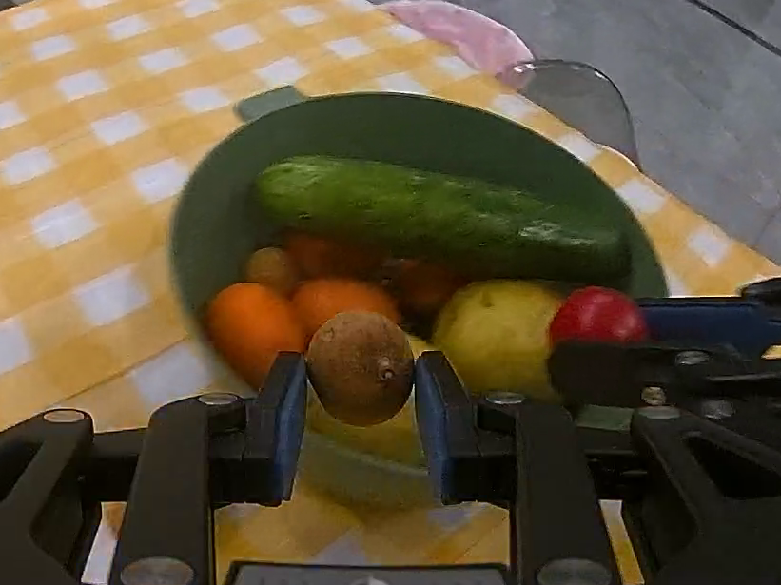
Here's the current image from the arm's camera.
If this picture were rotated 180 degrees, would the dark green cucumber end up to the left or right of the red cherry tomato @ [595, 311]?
Right.

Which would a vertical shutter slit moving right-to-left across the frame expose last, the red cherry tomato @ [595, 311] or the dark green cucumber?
The dark green cucumber.

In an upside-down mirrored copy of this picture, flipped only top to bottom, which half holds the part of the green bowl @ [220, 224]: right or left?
Left.

